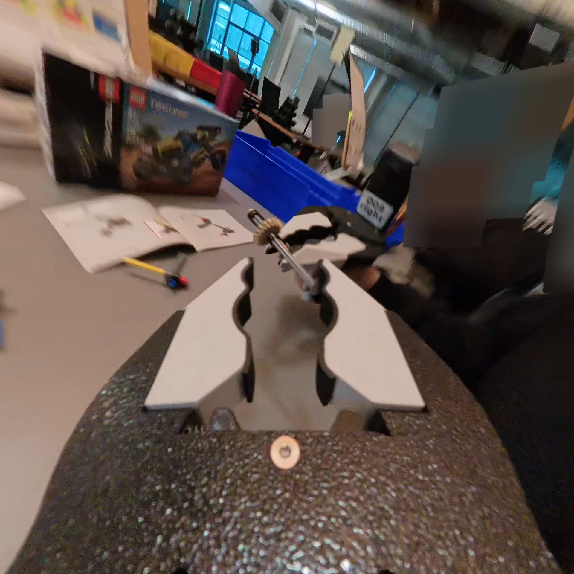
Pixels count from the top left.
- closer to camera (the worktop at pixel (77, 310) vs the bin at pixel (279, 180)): worktop
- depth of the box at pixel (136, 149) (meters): 0.337
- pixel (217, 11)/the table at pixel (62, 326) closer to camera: table at pixel (62, 326)
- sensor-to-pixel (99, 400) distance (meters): 0.064
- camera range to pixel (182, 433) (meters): 0.057
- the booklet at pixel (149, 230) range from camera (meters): 0.294
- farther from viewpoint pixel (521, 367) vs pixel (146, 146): pixel (146, 146)
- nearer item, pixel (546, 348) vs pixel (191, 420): pixel (191, 420)
